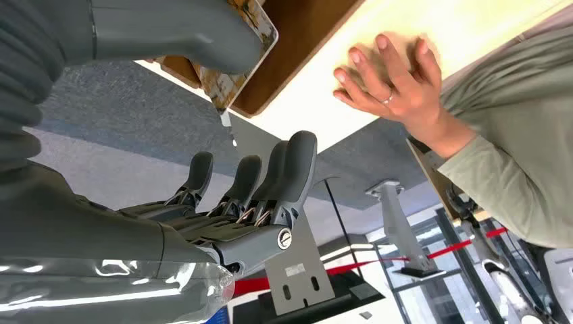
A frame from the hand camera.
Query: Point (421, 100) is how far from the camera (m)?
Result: About 0.398 m.
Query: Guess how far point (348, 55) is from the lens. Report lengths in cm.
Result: About 37.1 cm.
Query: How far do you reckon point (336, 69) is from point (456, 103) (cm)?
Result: About 59.3 cm.
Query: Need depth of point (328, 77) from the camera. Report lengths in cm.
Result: About 40.1 cm.
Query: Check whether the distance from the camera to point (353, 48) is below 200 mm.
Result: No.
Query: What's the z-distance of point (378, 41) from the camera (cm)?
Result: About 34.7 cm.
